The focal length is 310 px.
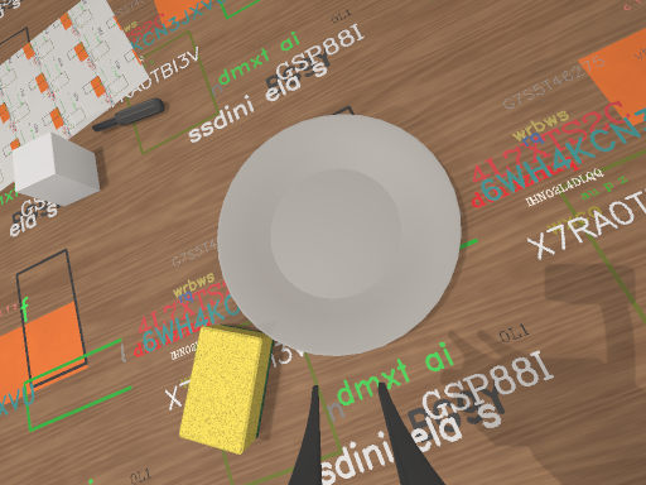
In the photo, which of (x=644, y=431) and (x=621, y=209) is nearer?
(x=644, y=431)

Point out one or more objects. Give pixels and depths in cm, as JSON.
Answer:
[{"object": "sponge", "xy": [227, 388], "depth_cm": 27.8}, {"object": "screwdriver", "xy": [133, 114], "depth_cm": 38.9}, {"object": "block", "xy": [54, 169], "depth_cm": 34.5}, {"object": "plate", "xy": [338, 235], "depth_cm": 31.6}]

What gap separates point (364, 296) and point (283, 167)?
0.531 feet

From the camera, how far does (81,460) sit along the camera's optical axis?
13.14 inches

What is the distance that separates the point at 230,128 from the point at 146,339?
262 mm

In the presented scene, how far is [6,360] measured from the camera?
379mm

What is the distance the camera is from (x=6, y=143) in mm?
450

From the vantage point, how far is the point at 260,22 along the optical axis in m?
0.394

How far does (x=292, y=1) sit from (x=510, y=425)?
51.5 cm

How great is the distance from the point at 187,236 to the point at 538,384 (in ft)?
1.231

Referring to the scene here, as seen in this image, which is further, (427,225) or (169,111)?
(169,111)

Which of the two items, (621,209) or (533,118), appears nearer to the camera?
(621,209)

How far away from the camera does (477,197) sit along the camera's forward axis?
0.298m

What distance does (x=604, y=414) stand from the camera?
247 millimetres

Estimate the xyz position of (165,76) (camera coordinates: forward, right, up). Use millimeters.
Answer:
(410, -209, 221)

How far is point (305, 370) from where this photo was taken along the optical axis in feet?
0.990

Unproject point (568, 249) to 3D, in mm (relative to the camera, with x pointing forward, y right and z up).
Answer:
(274, 218, -6)

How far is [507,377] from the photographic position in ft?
0.871
